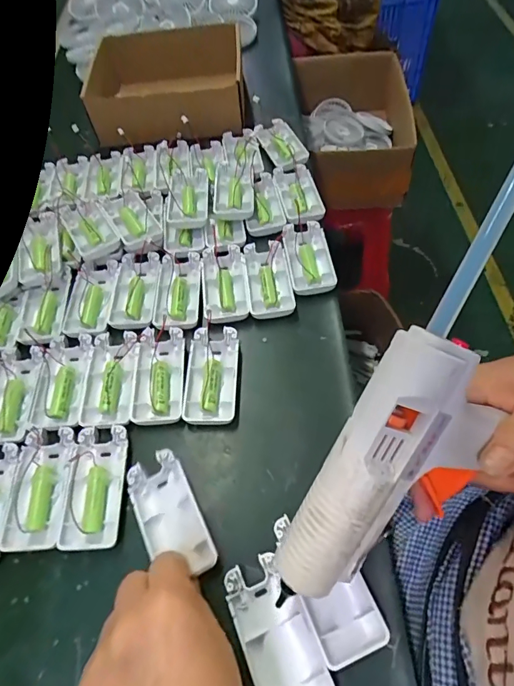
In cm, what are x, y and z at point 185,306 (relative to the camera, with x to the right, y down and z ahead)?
(-7.2, -3.7, 43.0)

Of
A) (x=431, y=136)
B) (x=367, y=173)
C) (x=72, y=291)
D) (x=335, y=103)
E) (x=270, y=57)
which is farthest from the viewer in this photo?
(x=431, y=136)

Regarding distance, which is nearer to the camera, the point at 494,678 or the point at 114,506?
the point at 494,678

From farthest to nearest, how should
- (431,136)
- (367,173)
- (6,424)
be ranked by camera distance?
1. (431,136)
2. (367,173)
3. (6,424)

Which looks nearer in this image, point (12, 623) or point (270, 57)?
point (12, 623)

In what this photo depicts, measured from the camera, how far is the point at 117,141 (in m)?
0.573

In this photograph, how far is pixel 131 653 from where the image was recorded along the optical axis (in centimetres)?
21.5

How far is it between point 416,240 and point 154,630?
1.619m

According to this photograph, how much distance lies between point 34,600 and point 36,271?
0.301 metres

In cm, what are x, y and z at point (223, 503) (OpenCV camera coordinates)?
(-2.7, 12.8, 34.0)

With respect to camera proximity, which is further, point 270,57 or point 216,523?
point 270,57

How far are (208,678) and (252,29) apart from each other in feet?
2.844

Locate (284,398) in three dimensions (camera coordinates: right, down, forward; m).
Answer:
(0.025, 0.049, 0.376)

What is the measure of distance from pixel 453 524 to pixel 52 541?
0.307 metres

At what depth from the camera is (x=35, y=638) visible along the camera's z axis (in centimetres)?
29.9

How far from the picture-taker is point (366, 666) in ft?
0.904

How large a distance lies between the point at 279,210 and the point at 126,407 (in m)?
0.277

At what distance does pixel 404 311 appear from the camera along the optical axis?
1.307 meters

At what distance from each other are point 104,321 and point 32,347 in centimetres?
7.1

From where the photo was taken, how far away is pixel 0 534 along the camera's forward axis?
1.063 feet

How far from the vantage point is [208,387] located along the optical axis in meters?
0.376

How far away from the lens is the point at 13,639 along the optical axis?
11.85 inches

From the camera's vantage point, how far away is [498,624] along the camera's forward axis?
0.788 feet
